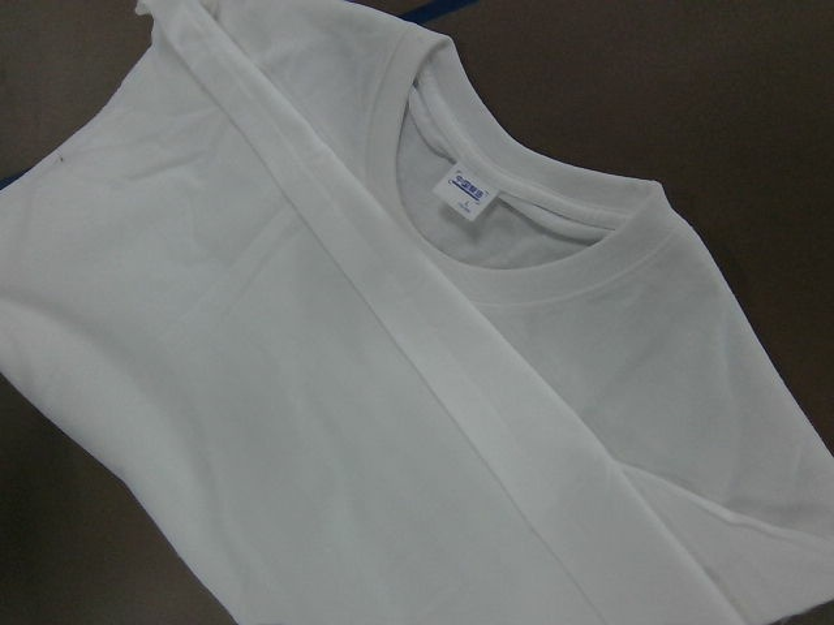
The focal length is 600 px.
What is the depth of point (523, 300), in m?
0.31
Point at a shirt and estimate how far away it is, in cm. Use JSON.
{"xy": [383, 402], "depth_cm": 32.2}
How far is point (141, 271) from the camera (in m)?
0.38
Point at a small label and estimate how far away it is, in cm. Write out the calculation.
Location: (461, 189)
Edges: (446, 175), (485, 207)
Size in pixels = √((485 − 446)² + (207 − 175)²) = 50 px
Physical size ≈ 2.8 cm
Depth = focal length × physical size ÷ size in pixels = 600 × 2.8 ÷ 50 = 33.6 cm
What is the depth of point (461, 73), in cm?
33.5
